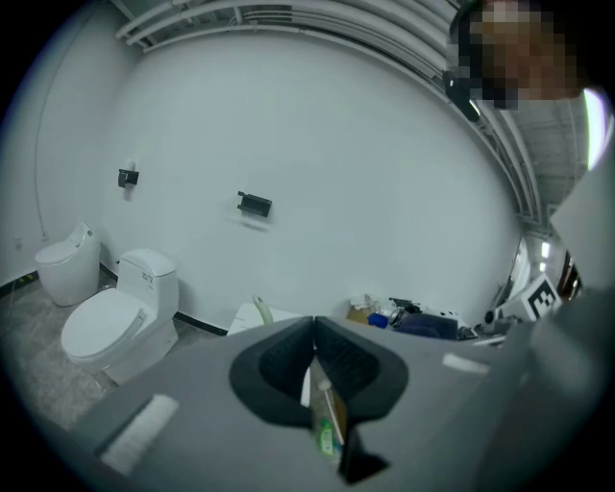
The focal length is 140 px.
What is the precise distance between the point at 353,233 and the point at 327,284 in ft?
1.228

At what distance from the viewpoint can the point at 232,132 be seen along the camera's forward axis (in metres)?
0.683

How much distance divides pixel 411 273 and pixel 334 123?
1.184 m

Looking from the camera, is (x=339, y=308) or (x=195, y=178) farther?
(x=339, y=308)

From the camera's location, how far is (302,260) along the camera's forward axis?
2.918 ft

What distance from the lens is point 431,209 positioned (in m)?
0.886

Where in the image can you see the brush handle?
[258,307]

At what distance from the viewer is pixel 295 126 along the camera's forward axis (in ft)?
2.330

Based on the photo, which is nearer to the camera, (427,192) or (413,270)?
(427,192)

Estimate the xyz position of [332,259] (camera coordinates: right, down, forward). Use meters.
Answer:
(0.136, 0.090, 0.901)

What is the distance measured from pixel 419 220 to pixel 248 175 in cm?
118.0

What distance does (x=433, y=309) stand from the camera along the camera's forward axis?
3.474 feet

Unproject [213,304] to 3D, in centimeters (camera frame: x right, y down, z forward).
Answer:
(-72.0, 43.7, 91.6)

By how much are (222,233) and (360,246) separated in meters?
0.878

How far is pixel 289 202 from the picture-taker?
81.0cm

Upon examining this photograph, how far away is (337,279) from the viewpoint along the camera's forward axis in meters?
0.934

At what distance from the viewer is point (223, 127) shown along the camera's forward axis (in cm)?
66.8

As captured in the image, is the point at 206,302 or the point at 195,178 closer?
the point at 195,178
